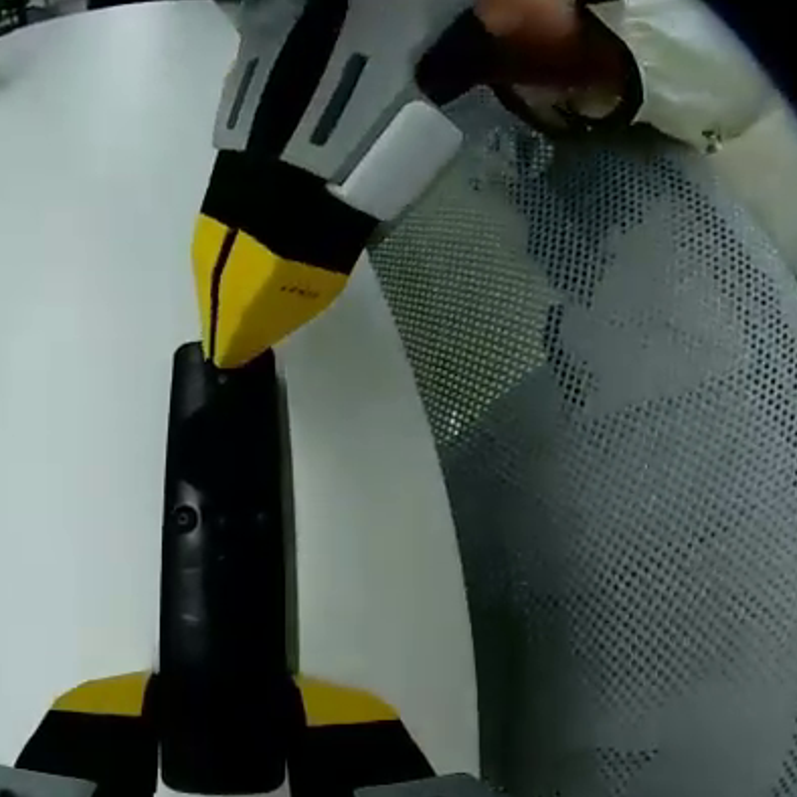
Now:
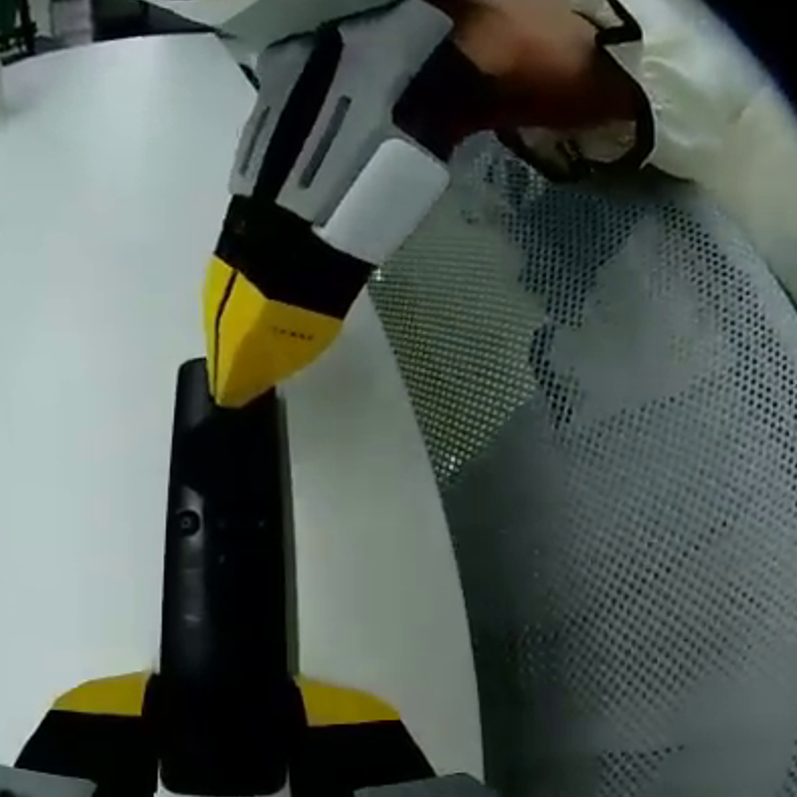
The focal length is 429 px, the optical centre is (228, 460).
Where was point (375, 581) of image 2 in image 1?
[377, 576]
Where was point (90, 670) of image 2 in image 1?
[89, 670]
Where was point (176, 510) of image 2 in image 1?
[173, 506]
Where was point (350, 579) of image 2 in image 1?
[352, 574]
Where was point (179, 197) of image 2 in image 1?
[175, 168]
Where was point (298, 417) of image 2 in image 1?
[298, 395]
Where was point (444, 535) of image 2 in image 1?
[449, 528]
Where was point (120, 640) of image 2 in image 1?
[118, 638]
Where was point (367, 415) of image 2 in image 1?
[372, 401]
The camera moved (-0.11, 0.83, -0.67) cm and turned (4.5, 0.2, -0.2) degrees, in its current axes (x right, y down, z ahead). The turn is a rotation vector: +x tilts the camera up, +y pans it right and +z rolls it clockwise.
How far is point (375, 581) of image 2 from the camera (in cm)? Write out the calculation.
Same point in image 1: (377, 576)
Lens distortion: too large to triangulate
Estimated depth ≈ 14.1 cm
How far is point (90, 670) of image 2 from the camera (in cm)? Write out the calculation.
Same point in image 1: (89, 670)
Lens distortion: too large to triangulate
Estimated depth ≈ 12.5 cm
